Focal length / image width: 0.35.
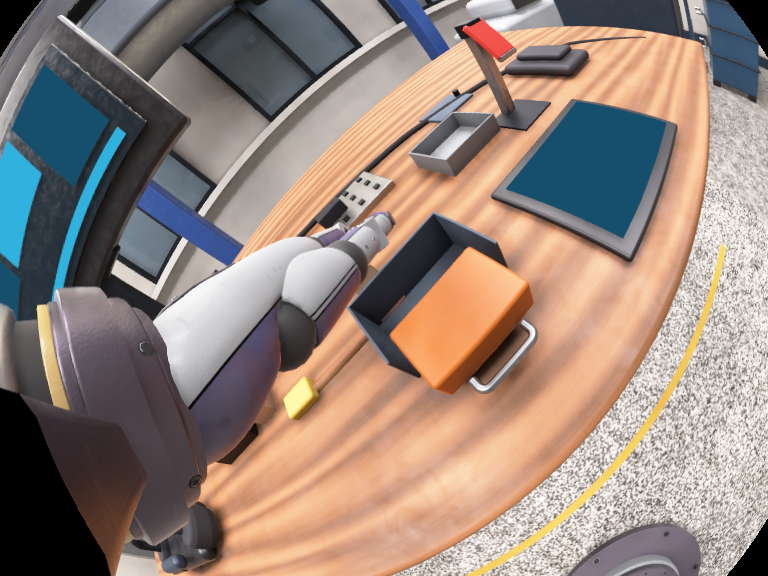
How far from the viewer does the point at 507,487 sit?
0.521ft

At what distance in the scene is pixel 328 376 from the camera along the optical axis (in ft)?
1.069

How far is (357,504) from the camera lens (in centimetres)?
21.9

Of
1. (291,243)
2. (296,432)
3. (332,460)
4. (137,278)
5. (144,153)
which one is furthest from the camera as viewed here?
(137,278)

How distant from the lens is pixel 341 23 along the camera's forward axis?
1.793m

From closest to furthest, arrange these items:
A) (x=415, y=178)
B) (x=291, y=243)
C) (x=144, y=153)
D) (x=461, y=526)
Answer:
1. (x=291, y=243)
2. (x=461, y=526)
3. (x=415, y=178)
4. (x=144, y=153)

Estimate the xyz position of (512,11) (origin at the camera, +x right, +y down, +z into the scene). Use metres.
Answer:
(1.080, -2.323, 1.210)

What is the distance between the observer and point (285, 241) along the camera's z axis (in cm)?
11.1

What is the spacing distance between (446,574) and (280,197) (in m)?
3.185

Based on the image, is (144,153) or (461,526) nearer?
(461,526)

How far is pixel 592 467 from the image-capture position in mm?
544

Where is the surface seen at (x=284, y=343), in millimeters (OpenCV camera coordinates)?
(-30, 17, 76)

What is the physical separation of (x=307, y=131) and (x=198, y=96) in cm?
122.3

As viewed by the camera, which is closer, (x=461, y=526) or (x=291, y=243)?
(x=291, y=243)

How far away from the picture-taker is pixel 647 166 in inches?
6.94

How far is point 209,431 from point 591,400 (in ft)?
0.774

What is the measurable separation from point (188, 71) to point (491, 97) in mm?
2815

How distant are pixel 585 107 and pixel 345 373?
0.521 m

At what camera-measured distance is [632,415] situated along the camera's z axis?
53.9cm

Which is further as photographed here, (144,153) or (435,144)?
(144,153)

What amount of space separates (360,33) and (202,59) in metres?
1.662

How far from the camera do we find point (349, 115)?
2.507 meters

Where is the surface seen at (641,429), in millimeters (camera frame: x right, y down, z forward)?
(825, 453, 493)
